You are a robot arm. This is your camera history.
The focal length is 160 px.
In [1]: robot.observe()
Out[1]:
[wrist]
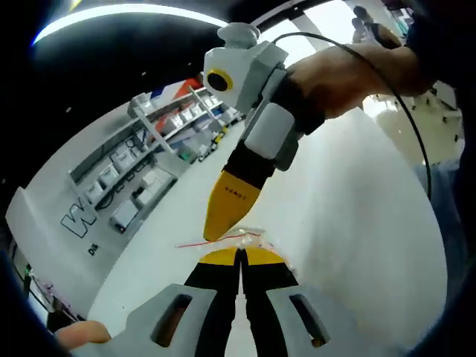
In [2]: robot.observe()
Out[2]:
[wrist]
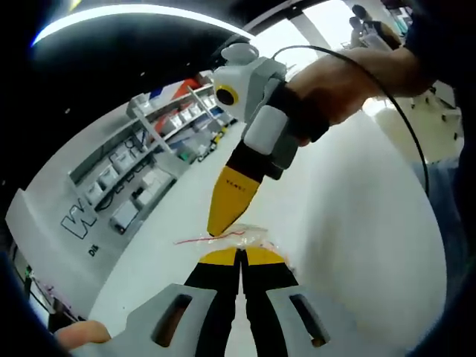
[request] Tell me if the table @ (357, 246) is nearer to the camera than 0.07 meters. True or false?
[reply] False.
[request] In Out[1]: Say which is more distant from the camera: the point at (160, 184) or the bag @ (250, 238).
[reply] The point at (160, 184).
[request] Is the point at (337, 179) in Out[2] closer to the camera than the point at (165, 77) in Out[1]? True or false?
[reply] True.
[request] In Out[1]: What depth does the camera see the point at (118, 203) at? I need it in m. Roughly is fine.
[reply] 2.1 meters.
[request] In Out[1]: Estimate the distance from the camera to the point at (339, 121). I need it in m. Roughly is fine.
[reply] 0.3 meters.
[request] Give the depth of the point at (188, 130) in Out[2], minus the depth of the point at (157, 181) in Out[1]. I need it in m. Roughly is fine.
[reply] 1.4 meters.
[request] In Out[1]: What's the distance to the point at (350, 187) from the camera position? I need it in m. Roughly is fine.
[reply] 0.2 meters.
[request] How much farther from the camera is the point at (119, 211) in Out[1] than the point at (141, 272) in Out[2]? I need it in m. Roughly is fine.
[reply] 1.4 meters.
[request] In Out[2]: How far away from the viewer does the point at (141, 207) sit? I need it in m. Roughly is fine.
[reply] 2.2 meters.
